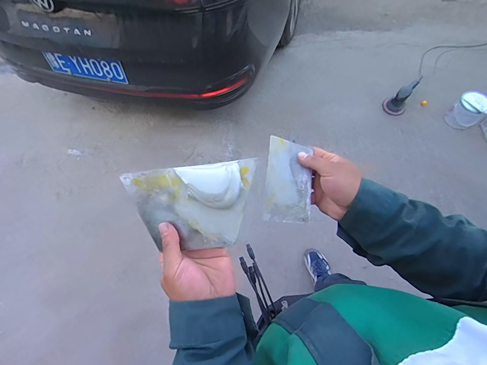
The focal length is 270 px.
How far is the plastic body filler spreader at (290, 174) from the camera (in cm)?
44.8
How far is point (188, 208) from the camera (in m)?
0.34
